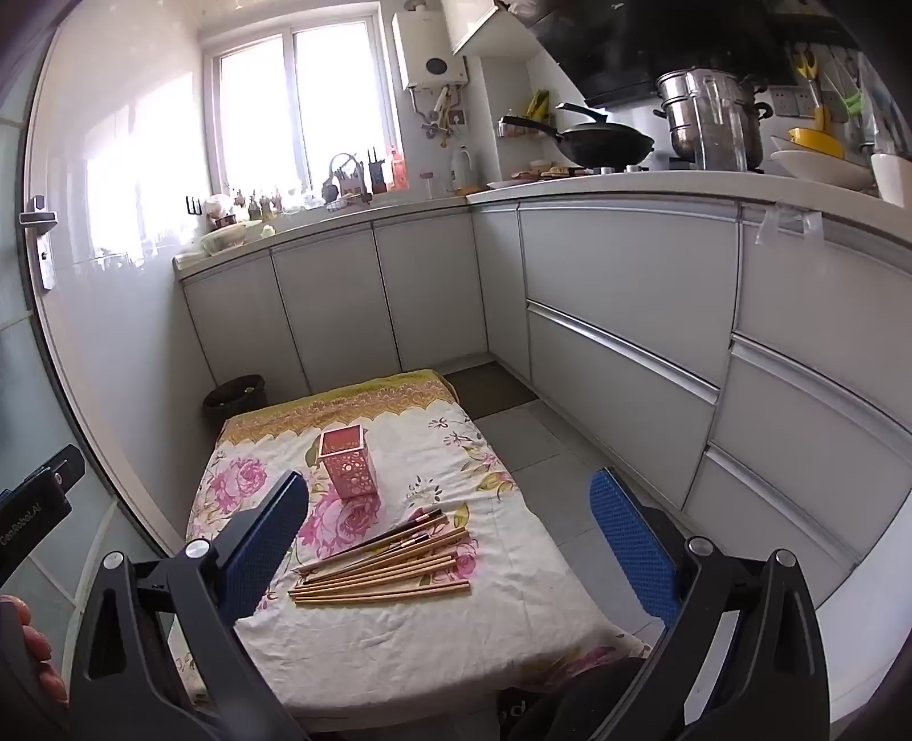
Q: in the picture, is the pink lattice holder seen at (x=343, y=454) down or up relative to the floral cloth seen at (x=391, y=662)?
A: up
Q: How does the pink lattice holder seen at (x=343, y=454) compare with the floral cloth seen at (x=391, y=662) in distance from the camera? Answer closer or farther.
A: farther
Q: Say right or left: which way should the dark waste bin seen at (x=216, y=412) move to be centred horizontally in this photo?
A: right
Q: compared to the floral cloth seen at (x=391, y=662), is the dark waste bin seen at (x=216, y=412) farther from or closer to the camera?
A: farther
